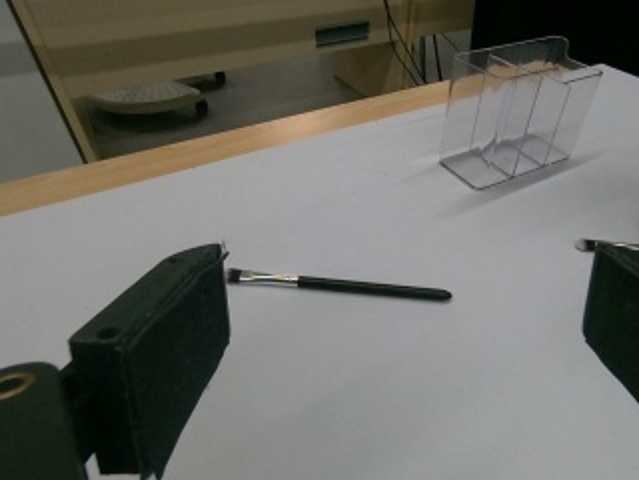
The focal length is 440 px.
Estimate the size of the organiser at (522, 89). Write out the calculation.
True size ≈ 13.5 cm
Edge pixels: (445, 124), (591, 99)
Size in pixels = √((591 - 445)² + (124 - 99)²) = 148 px
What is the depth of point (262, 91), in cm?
206.9
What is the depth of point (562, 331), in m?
0.271
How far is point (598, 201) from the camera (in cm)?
37.7
